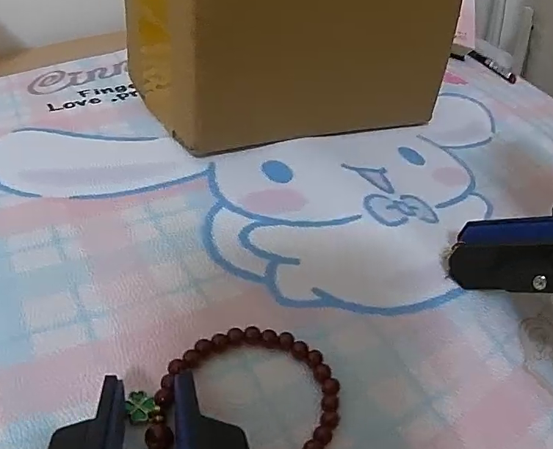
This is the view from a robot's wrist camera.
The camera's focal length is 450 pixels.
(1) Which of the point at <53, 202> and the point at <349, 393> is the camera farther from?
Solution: point at <53, 202>
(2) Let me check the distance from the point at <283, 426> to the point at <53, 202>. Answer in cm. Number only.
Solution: 13.7
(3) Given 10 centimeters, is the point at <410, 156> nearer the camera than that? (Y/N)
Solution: N.
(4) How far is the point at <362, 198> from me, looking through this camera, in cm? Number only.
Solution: 21.6
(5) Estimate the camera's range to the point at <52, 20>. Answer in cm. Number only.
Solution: 36.8
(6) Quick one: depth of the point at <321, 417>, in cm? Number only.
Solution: 12.5
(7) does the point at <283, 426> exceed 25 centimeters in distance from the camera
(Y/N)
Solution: N.
